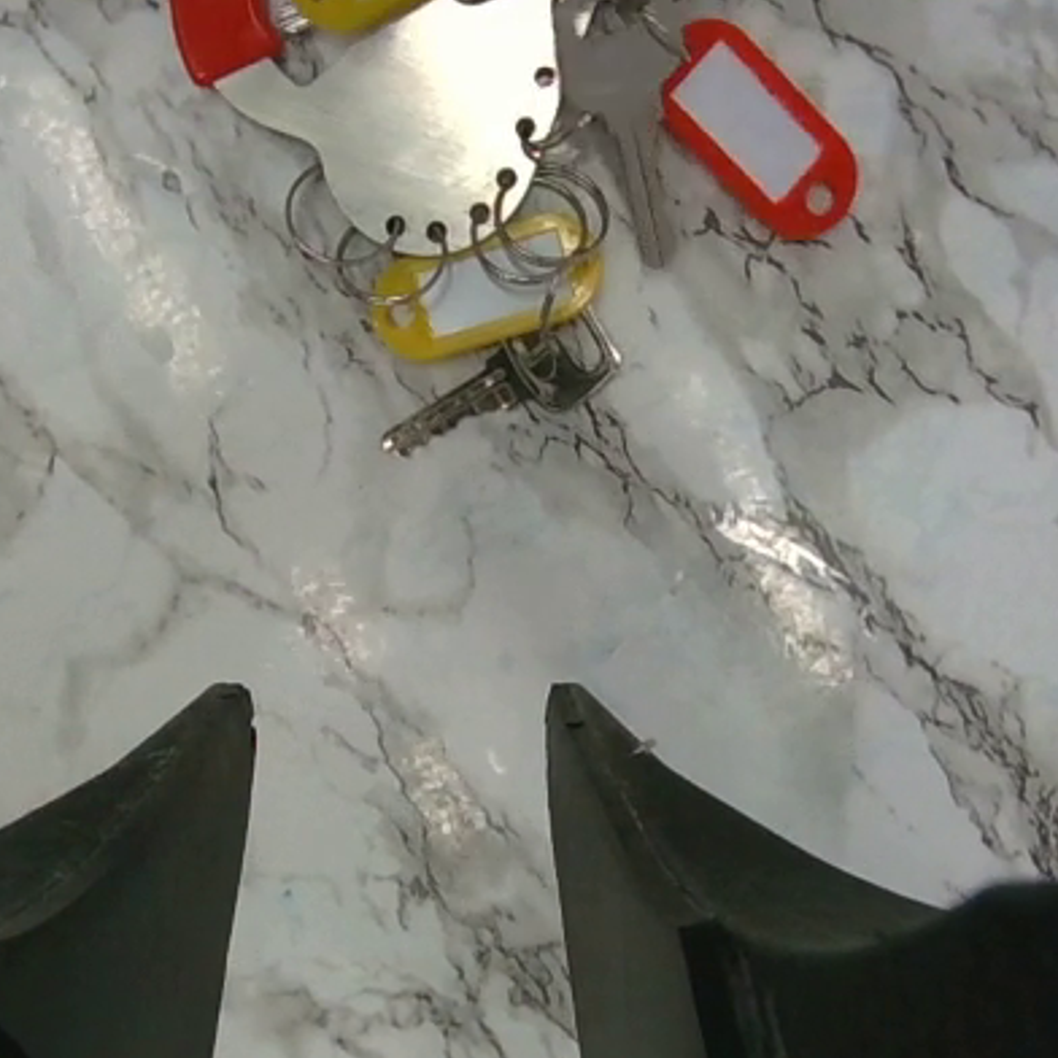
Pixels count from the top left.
The real-world length of the red tag at pixel (740, 117) comes to approximately 43 mm.
